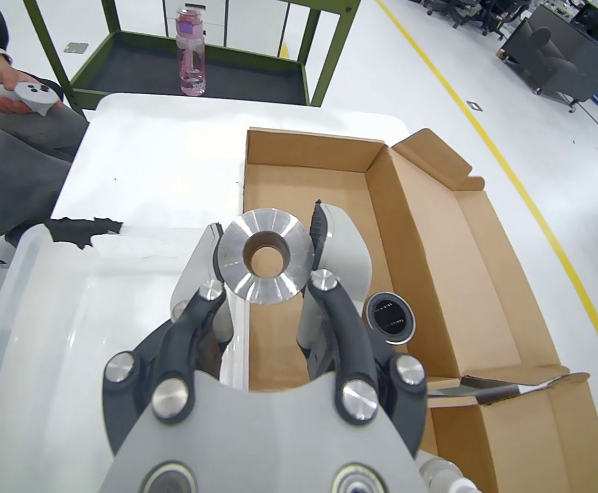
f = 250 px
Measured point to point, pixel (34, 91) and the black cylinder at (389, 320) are 69.4 centimeters apart.
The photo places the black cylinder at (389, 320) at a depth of 27.1 centimeters.
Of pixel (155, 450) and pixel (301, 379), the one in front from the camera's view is pixel (155, 450).
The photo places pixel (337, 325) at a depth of 7.9 centimeters.
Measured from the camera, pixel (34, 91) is 37.7 centimeters away.
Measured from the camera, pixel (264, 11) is 136.9 centimeters away.
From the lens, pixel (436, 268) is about 30.8 centimeters away.
